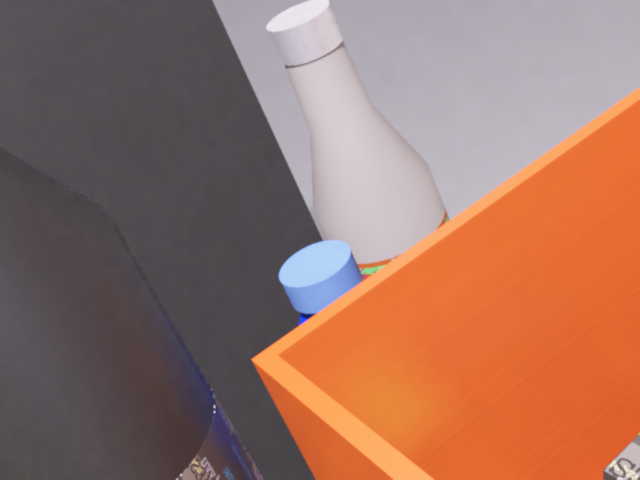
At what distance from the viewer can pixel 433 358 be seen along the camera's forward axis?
15.08 inches

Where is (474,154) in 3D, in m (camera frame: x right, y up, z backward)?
(0.393, 0.218, -2.607)

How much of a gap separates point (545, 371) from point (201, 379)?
0.14 metres

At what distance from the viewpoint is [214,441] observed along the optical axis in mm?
355

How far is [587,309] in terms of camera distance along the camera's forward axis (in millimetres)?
416

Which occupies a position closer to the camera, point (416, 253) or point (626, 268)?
point (416, 253)

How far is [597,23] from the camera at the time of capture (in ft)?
9.80

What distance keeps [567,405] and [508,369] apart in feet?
0.13

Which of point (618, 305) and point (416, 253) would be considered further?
point (618, 305)

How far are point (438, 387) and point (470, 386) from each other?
16mm

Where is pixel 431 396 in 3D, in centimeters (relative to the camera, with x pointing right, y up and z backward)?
(4.2, -5.9, -38.8)

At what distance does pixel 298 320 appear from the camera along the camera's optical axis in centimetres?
80.3

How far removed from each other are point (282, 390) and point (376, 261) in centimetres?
15.7

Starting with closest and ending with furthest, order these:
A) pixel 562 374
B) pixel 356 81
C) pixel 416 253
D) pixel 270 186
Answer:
pixel 416 253, pixel 562 374, pixel 356 81, pixel 270 186

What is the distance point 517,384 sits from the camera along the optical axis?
40.8 centimetres

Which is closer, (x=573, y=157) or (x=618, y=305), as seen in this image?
(x=573, y=157)

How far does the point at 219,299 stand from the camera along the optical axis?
749 mm

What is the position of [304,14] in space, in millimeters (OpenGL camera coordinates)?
(-7, 99, -450)

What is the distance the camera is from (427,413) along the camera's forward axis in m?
0.39

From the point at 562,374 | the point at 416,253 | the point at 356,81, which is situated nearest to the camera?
the point at 416,253

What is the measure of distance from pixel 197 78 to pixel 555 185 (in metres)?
0.38

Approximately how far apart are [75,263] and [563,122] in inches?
93.65

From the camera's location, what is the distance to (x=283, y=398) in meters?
0.34
